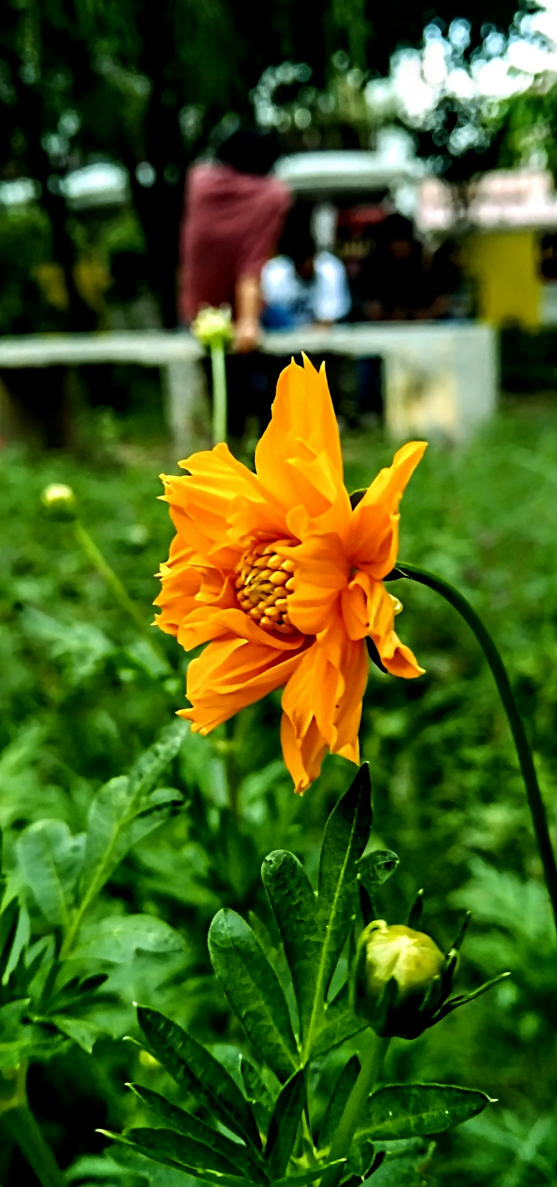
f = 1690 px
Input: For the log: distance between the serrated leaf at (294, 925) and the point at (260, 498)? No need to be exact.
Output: Approximately 6 cm.
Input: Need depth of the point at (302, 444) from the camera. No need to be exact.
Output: 22 cm, roughly.
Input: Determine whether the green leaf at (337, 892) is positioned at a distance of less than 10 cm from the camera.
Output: no
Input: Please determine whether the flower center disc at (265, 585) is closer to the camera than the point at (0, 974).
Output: yes
